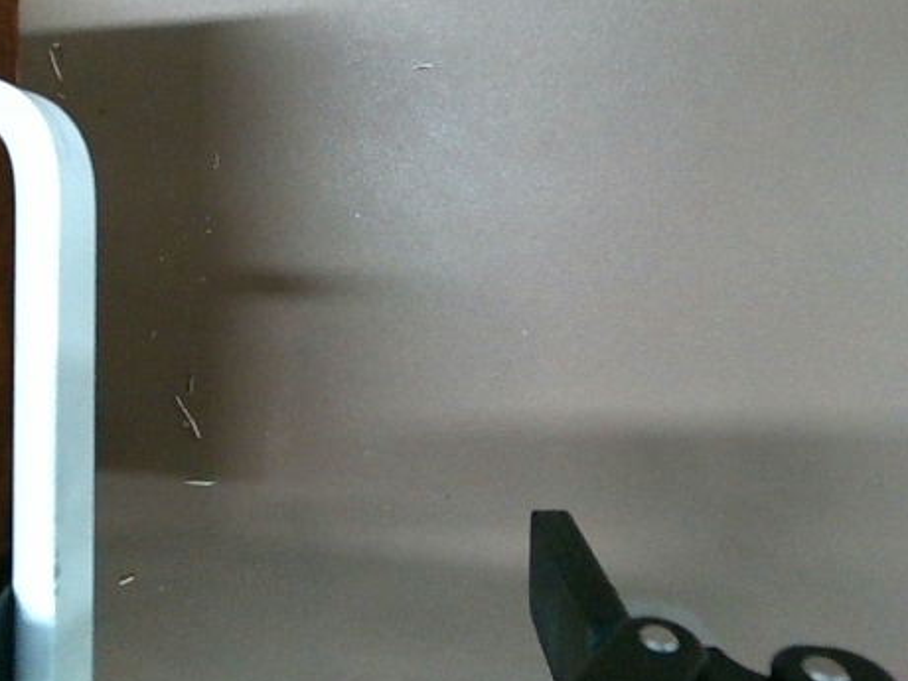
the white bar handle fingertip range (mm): 91
